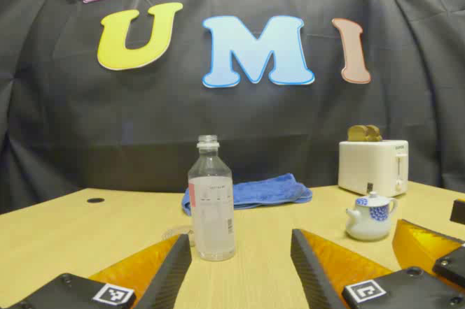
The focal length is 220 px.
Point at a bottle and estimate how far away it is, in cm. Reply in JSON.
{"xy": [210, 184], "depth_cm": 30.4}
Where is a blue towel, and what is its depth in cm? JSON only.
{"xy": [276, 191], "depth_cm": 59.9}
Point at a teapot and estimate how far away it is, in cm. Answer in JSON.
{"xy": [369, 224], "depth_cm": 30.8}
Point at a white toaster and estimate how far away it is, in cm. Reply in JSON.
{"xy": [372, 159], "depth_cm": 51.2}
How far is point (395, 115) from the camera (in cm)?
74.0
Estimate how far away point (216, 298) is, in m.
0.203
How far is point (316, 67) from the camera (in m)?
0.732
